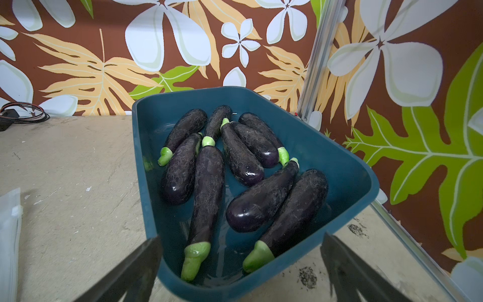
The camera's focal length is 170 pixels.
how long is the dark purple eggplant seen at (x=253, y=206) actually, not in the image
(in cm)
10.4 centimeters

What is the distance between the camera and the dark purple eggplant seen at (x=253, y=206)? (in cm)
19.3 centimeters

